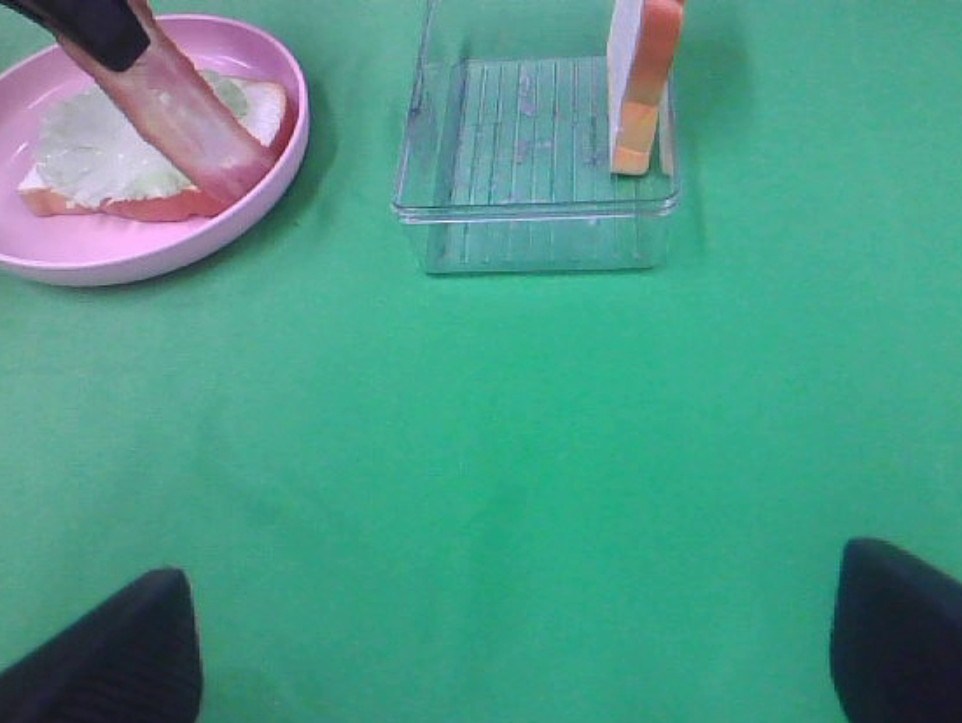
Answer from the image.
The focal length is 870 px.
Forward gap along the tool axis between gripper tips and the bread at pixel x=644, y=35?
~12.5 inches
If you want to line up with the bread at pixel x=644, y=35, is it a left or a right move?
right
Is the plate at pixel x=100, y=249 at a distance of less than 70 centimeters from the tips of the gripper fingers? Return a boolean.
true
